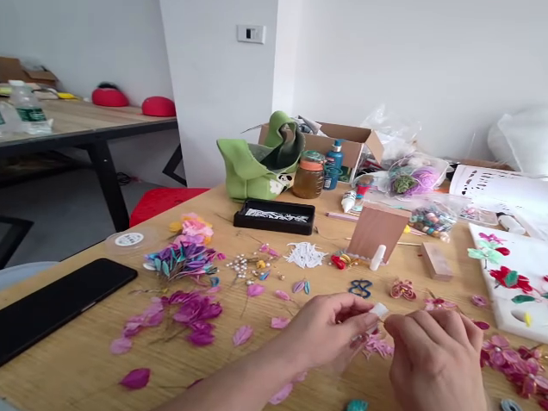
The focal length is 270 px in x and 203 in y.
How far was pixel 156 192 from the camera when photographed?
1.26 meters

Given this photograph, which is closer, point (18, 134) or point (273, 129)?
point (273, 129)

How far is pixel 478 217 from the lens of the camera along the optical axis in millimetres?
633

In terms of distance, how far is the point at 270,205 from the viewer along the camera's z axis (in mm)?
640

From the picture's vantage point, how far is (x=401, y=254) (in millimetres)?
510

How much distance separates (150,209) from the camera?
43.84 inches

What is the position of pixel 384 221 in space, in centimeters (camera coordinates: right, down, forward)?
(17.9, 3.3, 41.4)

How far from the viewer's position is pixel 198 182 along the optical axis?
68.30 inches

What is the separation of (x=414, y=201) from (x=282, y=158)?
0.39m

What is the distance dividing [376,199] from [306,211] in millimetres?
233

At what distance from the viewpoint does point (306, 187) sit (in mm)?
693

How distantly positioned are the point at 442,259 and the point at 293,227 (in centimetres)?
30.1

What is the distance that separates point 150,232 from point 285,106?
3.204 ft

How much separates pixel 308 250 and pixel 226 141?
32.2 cm

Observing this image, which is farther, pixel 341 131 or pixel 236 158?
pixel 341 131

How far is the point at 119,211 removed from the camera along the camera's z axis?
146.6cm

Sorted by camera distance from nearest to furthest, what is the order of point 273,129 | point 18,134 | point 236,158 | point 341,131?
point 236,158 < point 273,129 < point 341,131 < point 18,134

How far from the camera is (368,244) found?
1.537 ft

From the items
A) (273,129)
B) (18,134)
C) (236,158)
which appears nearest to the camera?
(236,158)

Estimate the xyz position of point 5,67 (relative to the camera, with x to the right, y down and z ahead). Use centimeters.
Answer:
(-145.1, -101.8, 163.3)

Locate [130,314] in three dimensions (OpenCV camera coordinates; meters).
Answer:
(-0.178, 0.183, 0.403)

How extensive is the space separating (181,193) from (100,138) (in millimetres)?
415
